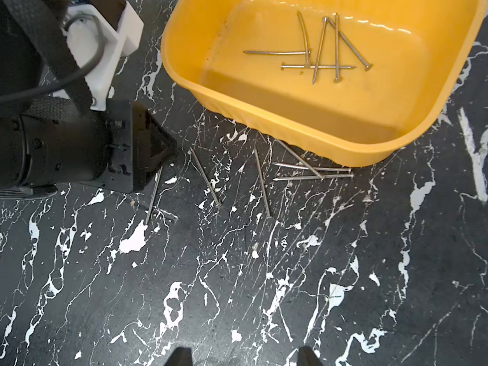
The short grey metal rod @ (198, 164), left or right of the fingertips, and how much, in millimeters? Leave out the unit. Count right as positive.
-53
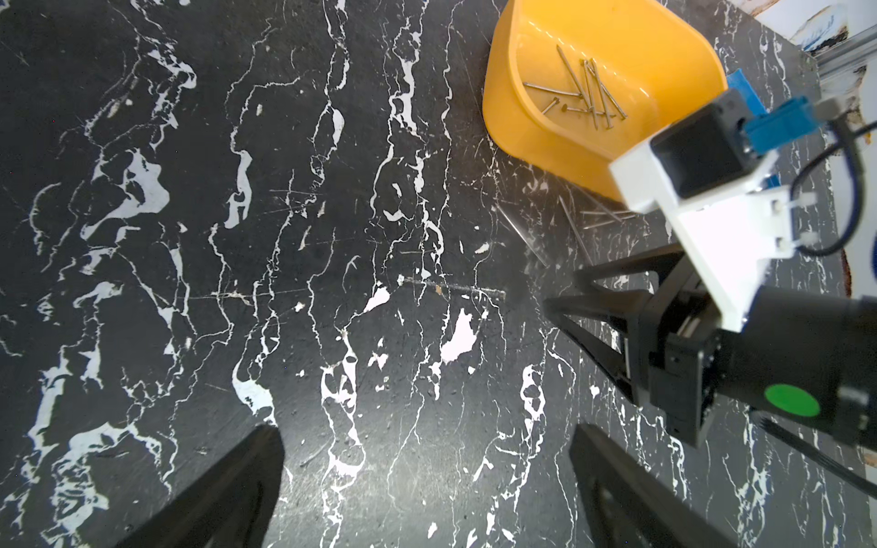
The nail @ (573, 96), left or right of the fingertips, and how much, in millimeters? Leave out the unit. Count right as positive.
148
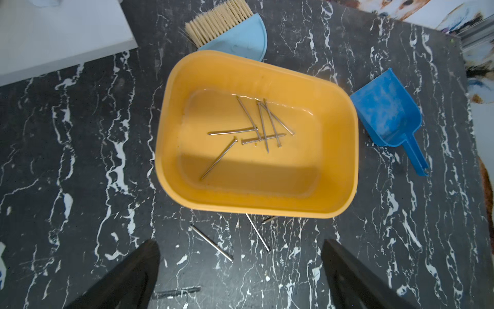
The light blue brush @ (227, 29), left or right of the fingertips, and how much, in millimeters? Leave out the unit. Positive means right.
-21
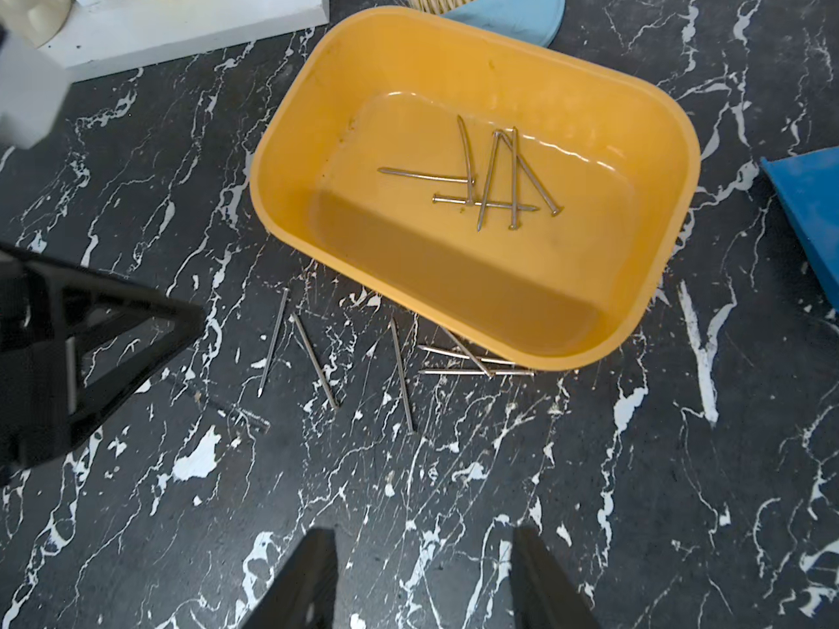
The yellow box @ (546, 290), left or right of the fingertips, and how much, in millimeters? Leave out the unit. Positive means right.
79
